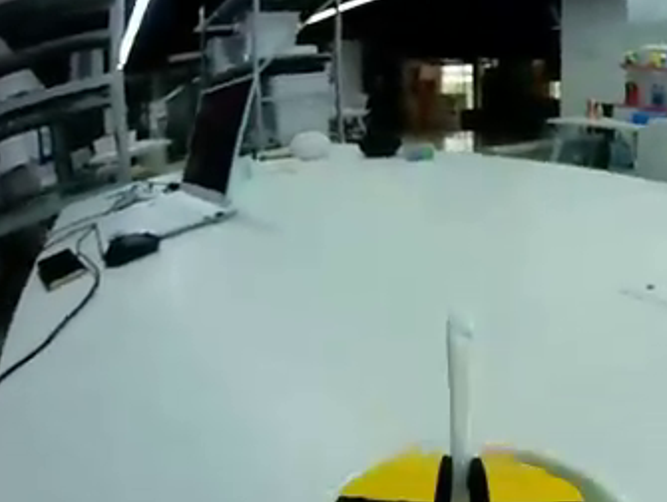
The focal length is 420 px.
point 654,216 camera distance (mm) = 517
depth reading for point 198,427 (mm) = 260
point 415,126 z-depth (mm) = 5508
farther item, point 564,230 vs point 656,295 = point 564,230
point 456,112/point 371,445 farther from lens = point 456,112
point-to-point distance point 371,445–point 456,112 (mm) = 5578
